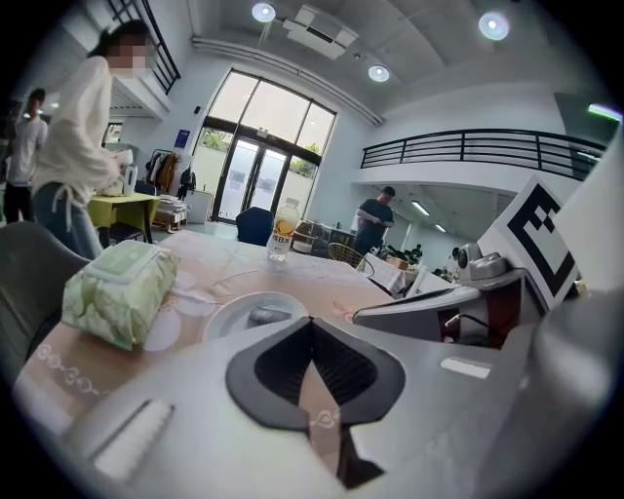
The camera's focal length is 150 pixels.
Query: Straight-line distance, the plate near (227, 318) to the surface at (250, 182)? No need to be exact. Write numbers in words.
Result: Eleven feet
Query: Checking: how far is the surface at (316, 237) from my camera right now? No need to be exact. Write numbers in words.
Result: Nine feet
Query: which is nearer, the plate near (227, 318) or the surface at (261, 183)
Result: The plate near (227, 318)
